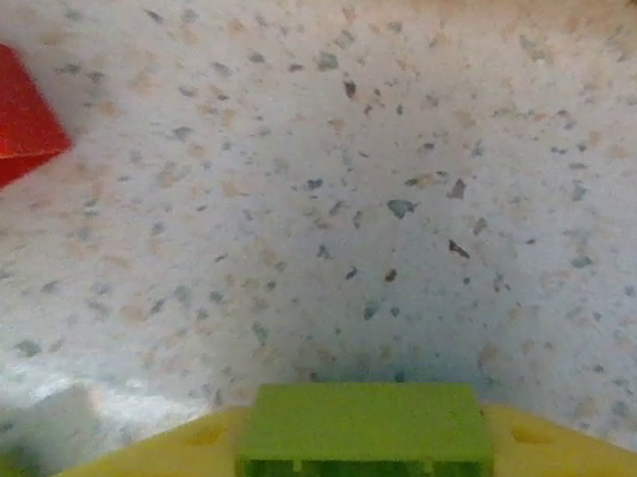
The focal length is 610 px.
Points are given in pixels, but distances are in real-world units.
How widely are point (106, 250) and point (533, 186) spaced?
2.88 inches

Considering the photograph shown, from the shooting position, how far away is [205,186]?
103 millimetres

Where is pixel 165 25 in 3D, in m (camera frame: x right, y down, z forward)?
(-0.025, -0.034, 0.098)

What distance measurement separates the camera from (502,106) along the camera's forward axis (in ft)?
0.31

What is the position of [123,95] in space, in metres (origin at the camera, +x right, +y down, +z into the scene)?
(-0.032, -0.024, 0.101)

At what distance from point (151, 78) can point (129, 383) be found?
0.05m

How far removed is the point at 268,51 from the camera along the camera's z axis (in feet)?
0.32

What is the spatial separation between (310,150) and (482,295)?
3.8 centimetres

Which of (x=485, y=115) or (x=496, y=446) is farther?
(x=485, y=115)

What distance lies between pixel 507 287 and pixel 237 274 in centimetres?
4.6

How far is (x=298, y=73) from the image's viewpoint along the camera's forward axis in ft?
0.32

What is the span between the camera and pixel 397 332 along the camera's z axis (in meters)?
0.10

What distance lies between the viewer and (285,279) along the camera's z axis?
0.10 meters

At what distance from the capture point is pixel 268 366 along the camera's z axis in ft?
0.36

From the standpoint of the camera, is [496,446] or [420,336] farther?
[420,336]

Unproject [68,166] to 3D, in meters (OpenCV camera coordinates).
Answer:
(-0.042, -0.012, 0.104)

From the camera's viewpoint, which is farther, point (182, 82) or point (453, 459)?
point (182, 82)

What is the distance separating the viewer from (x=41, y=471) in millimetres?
117

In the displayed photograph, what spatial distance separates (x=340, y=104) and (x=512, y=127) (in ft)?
0.09

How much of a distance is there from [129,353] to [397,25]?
2.87 inches

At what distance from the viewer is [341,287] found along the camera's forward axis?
0.342 ft
